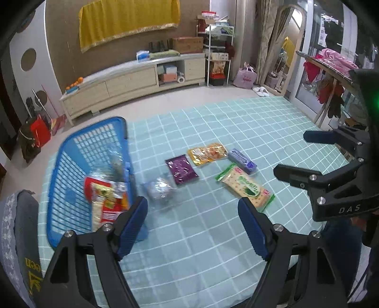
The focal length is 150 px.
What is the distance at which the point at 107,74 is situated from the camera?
3.535 feet

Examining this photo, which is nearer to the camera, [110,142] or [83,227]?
[83,227]

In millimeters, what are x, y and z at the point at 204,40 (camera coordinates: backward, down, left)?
(-1274, -1387, -144)

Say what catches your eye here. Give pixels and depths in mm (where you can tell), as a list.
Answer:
- purple pack (181, 169): 339 mm
- lilac pack (243, 161): 340 mm
- clear silver bag (159, 190)
- orange pack (207, 153): 369 mm
- green cracker pack (246, 187): 300 mm
- shelf rack (218, 61): 1429 mm

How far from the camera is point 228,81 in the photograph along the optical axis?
1703 millimetres

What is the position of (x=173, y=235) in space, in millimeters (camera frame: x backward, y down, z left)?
(-249, 147, 35)

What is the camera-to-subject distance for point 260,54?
4.673ft

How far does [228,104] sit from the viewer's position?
543mm

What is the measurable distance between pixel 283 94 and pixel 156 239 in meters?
2.091

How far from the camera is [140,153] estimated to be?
380 mm

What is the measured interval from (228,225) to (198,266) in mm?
101

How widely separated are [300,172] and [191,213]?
22.5 centimetres

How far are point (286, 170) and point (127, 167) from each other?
0.198 meters

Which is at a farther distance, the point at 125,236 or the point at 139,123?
the point at 139,123

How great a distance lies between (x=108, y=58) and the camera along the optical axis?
3.883 ft

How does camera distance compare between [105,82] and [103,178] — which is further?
[105,82]

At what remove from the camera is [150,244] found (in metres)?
0.235

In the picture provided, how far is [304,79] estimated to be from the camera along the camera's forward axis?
1.217 metres
